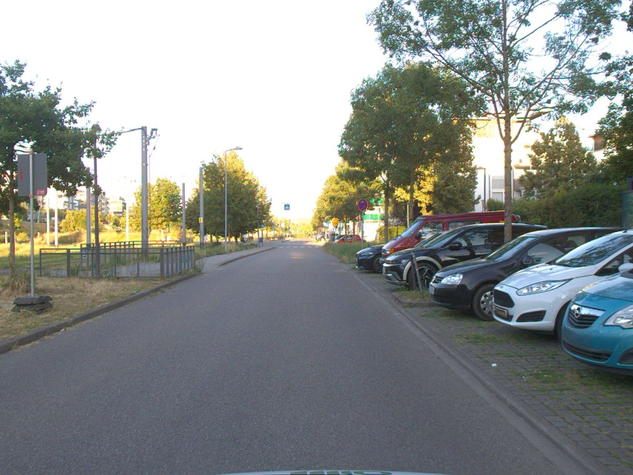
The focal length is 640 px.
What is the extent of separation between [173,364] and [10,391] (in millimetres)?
1792

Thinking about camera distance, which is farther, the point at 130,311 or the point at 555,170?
the point at 555,170

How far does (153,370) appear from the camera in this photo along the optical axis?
281 inches

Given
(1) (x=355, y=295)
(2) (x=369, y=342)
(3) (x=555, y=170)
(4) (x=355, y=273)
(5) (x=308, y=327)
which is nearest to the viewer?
(2) (x=369, y=342)

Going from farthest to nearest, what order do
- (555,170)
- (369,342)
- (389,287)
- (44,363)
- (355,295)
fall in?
1. (555,170)
2. (389,287)
3. (355,295)
4. (369,342)
5. (44,363)

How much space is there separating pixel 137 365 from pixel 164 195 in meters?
73.7

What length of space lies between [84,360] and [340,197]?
51469mm

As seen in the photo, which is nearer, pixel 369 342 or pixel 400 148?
pixel 369 342

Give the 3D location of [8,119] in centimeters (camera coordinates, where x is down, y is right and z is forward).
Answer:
(-256, -704, 1448)

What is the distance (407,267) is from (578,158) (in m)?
49.9

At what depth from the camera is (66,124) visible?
1519 centimetres

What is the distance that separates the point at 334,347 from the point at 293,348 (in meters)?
0.60

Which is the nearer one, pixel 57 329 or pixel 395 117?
pixel 57 329

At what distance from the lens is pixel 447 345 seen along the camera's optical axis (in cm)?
873

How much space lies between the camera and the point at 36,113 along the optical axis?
13.6m

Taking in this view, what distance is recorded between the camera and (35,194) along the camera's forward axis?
38.8ft

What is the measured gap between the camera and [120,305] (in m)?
13.8

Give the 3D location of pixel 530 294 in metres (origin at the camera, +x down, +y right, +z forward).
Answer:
(0.73, 2.86, 8.58)

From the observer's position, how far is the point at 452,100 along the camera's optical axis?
1590cm

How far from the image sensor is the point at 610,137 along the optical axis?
1005 inches

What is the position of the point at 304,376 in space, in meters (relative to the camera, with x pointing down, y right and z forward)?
(1.41, -0.13, 6.81)

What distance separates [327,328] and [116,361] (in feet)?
11.9

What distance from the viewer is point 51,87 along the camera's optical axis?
15.5m
